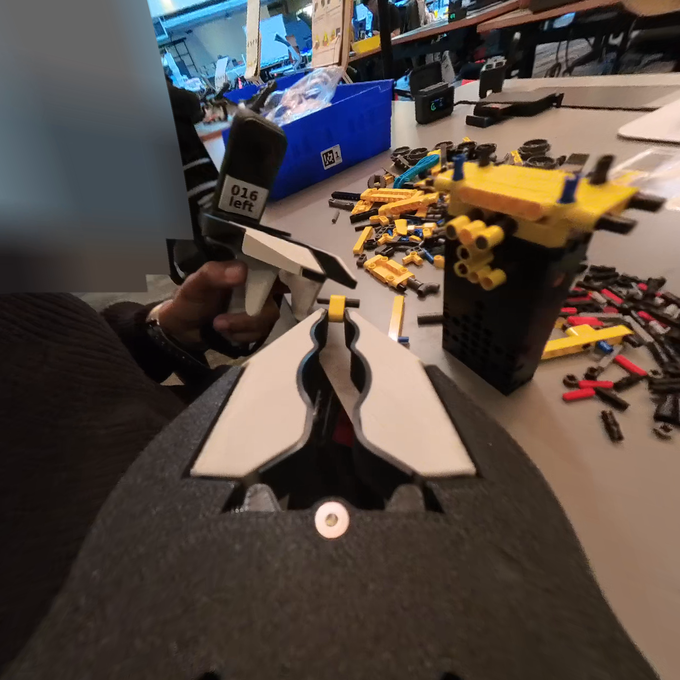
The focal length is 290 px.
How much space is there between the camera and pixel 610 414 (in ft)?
0.510

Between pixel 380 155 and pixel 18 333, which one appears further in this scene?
pixel 380 155

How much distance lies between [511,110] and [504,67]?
19.3cm

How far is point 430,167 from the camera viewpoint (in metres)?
0.416

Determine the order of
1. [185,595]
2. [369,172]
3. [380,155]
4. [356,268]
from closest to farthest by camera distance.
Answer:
[185,595]
[356,268]
[369,172]
[380,155]

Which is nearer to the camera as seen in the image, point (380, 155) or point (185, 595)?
point (185, 595)

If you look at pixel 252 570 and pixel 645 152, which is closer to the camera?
pixel 252 570

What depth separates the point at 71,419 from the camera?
175 millimetres

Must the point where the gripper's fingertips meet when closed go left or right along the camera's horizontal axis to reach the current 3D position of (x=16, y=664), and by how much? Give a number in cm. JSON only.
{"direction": "left", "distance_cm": 4.6}

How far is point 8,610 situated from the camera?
0.116m

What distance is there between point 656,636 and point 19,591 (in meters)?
0.253

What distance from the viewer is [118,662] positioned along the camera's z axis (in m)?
0.038

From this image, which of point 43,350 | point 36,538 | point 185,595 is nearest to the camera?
point 185,595

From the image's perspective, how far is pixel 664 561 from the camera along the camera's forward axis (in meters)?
0.118

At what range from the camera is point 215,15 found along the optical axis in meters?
4.420

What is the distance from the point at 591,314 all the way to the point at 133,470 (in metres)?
0.266

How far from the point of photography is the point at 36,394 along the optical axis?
0.543ft

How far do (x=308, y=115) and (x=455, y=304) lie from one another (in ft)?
1.492

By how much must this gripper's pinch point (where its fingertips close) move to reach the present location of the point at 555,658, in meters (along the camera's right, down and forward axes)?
(0.029, 0.057, -0.115)

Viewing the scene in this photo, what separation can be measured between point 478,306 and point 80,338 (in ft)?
0.897

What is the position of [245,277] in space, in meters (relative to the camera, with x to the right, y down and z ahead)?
(-0.069, -0.045, 0.207)

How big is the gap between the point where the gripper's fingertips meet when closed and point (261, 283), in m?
0.071

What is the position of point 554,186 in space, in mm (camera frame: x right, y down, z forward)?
(80, -58, 107)

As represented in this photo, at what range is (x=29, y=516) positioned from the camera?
0.135 m

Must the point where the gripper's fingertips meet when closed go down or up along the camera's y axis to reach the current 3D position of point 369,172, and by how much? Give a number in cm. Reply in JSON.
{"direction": "up", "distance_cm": 28.6}

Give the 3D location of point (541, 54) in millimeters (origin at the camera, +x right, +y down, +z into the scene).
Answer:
(2049, -2898, 2898)

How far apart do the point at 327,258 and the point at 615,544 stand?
0.671 feet
